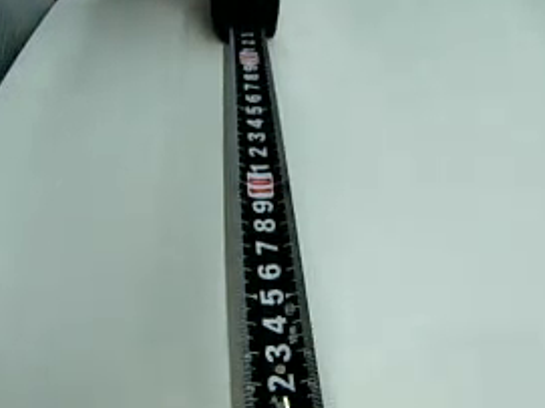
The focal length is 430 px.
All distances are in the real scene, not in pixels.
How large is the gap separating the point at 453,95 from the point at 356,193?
3.93 inches

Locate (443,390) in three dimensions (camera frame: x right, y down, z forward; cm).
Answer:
(5.9, 6.5, 12.9)

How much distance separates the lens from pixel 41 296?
15.4 centimetres

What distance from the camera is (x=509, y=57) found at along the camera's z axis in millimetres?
256

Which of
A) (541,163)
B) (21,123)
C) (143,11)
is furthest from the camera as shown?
(143,11)

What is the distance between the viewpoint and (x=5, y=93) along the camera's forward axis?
251 mm

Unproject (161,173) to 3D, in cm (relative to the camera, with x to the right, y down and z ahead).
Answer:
(-5.1, -1.4, 19.2)

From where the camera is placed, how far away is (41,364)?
0.137 metres

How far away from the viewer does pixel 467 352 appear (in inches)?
5.39

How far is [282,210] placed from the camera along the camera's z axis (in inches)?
6.70

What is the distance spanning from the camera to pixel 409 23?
0.286 metres

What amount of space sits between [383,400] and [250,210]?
0.088 meters

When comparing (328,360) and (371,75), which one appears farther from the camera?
(371,75)

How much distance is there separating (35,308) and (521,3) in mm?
455

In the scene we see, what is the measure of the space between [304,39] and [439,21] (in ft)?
0.367

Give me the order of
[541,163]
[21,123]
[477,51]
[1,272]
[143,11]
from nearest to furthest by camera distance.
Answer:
[1,272]
[541,163]
[21,123]
[477,51]
[143,11]

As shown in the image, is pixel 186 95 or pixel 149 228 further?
pixel 186 95

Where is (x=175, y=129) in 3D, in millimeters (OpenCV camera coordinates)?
(-49, -38, 211)

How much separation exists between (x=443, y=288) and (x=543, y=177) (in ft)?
0.301

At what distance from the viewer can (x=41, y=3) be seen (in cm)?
35.5

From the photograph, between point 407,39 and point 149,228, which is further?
point 407,39

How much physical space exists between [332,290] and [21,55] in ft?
1.005

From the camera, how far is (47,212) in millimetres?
180
